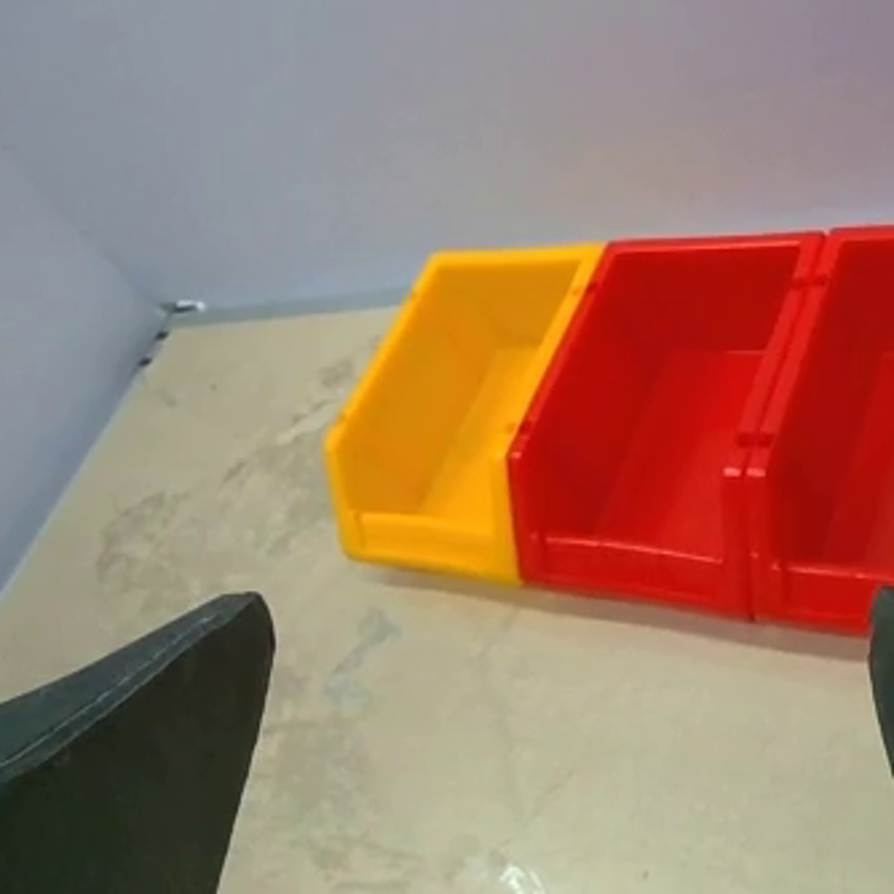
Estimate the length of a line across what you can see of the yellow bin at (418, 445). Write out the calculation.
True span ≈ 17.9 cm
Edges: (409, 563), (487, 252)
Span in the image = sqrt((487 - 409)^2 + (563 - 252)^2) = 321 px
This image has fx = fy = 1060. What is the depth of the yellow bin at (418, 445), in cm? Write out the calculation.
Distance from the camera = focal length * true span / span in the image = 1060 * 17.9 / 321 = 59.1 cm
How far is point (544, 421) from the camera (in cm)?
50.3
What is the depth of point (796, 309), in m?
0.468
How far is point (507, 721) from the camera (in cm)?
50.6
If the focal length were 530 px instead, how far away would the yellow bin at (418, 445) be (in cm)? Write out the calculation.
Distance from the camera = focal length * true span / span in the image = 530 * 17.9 / 321 = 29.6 cm
